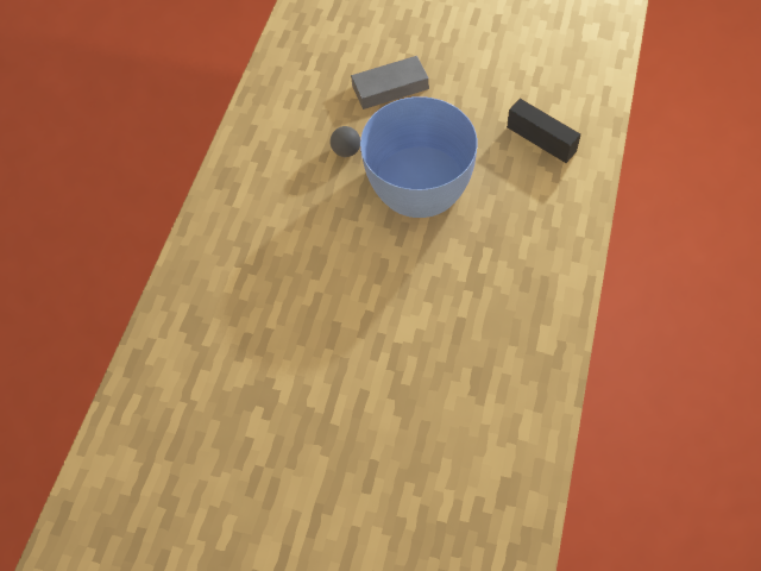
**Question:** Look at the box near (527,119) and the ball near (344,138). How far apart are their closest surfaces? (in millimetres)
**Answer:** 210

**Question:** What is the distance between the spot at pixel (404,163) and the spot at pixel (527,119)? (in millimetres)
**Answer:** 180

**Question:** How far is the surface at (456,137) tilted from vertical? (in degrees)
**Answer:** 12

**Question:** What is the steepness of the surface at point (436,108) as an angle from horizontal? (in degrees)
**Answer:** 87

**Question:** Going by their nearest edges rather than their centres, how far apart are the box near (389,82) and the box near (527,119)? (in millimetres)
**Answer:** 133

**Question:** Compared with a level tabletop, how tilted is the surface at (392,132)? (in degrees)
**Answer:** 78

